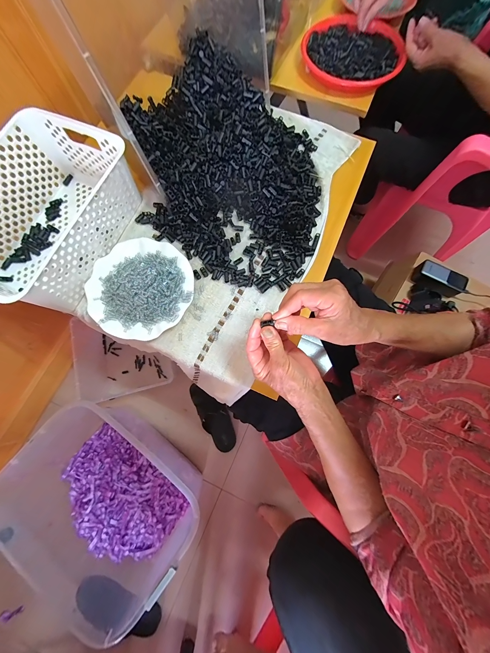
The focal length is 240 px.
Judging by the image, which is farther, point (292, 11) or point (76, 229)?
point (292, 11)

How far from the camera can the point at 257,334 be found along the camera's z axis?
0.323m

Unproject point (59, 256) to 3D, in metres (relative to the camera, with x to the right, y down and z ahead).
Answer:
(-0.272, -0.102, 0.349)

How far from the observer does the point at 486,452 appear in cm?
22.1

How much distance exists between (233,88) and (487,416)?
0.640 metres

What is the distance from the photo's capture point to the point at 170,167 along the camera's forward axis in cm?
43.5

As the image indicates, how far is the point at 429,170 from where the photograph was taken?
64.4 cm

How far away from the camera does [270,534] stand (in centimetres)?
72.4

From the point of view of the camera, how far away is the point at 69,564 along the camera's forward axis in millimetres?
757

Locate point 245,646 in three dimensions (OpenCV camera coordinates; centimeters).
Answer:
(0.2, 76.9, 57.3)

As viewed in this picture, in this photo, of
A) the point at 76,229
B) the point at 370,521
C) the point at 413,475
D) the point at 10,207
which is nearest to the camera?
the point at 413,475

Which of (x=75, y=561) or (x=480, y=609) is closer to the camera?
(x=480, y=609)

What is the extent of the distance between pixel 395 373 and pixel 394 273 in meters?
0.561

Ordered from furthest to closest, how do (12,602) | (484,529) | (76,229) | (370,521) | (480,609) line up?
1. (12,602)
2. (76,229)
3. (370,521)
4. (484,529)
5. (480,609)

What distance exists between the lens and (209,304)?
1.427 feet

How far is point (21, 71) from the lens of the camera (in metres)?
0.442

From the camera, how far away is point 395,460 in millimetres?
272

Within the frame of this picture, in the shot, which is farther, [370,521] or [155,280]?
[155,280]

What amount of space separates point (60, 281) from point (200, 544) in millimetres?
893

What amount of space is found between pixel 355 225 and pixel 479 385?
86.3 cm

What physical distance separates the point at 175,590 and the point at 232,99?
4.197ft

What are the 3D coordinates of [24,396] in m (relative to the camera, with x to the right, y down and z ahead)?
(-0.704, 0.223, 0.762)

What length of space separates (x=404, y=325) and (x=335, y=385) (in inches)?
11.09
